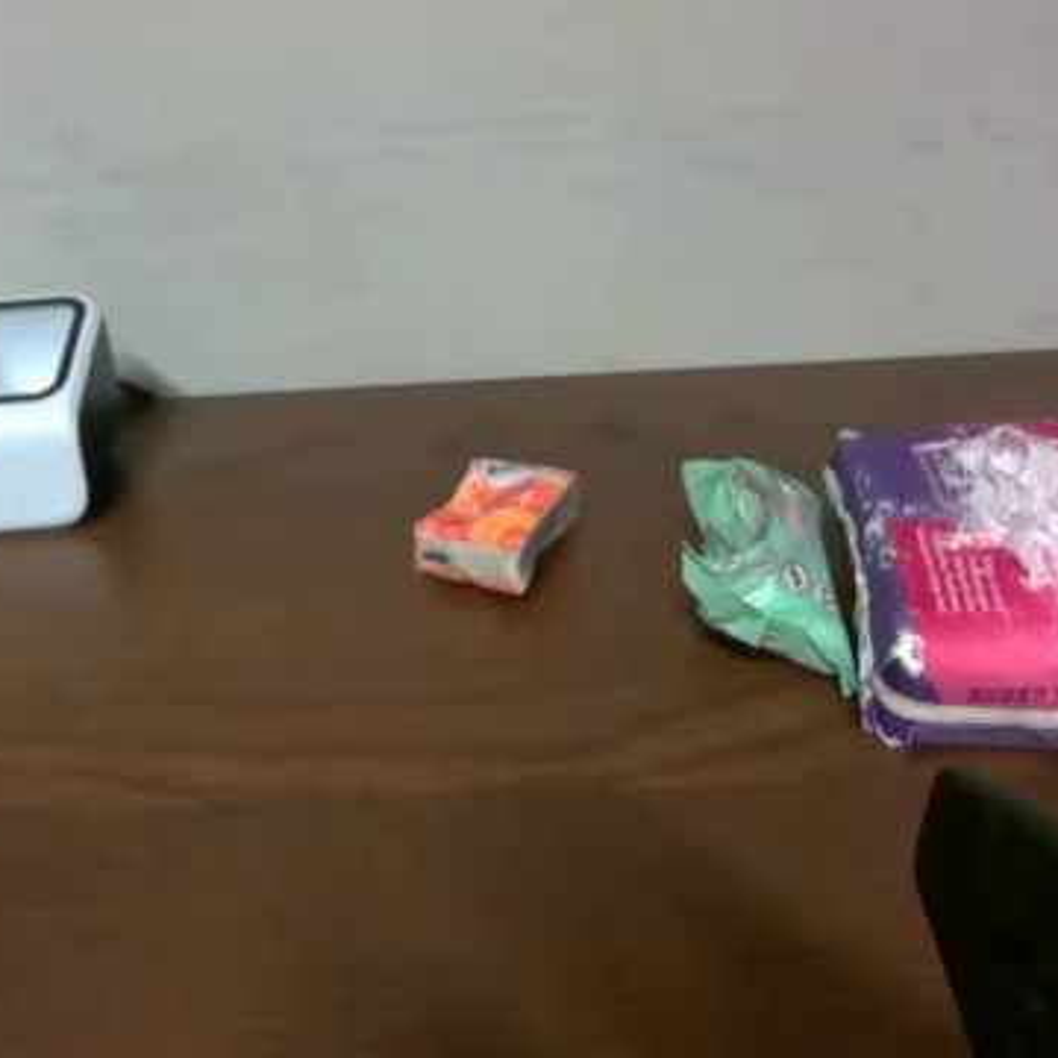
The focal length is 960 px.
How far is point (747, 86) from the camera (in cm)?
53.2
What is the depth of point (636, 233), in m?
0.57
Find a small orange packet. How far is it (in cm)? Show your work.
Pixel: (480, 539)
Edges: (441, 508), (557, 537)
Span in pixels = √((557 - 441)² + (537 - 508)²) = 120 px
True span ≈ 5.2 cm
Depth = focal length × true span / span in pixels = 960 × 5.2 / 120 = 41.6 cm
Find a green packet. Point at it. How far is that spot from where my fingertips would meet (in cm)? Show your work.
Where the fingertips would meet: at (414, 875), depth ≈ 9.5 cm
Green packet: at (756, 574), depth ≈ 35.4 cm
Forward = object depth - fingertip depth = 35.4 - 9.5 = 25.9 cm
Right of the fingertips ≈ 12.6 cm
Down from the fingertips ≈ -1.6 cm
Straight-line distance = √(forward² + right² + down²) = √(25.9² + 12.6² + (-1.6)²) = 28.8 cm
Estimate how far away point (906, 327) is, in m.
0.60
